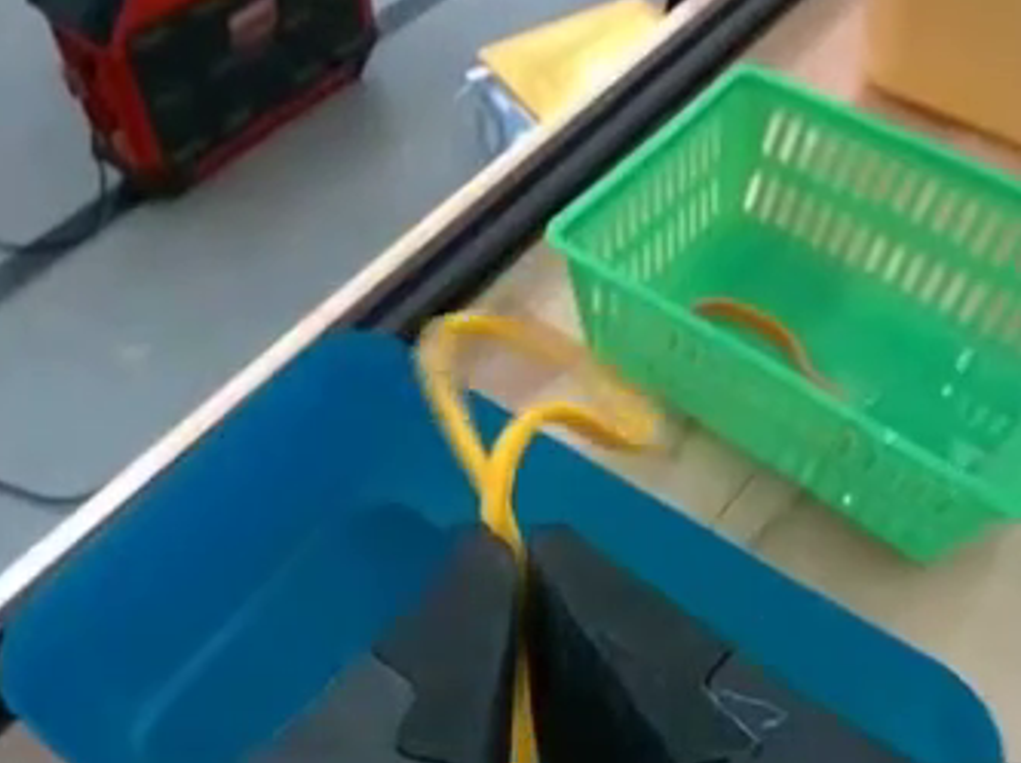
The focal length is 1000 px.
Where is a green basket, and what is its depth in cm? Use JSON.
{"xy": [967, 295], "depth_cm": 32.5}
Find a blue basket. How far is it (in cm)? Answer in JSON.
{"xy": [274, 550], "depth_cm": 29.0}
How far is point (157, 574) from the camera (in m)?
0.253
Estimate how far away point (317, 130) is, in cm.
172.6
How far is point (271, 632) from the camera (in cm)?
28.4
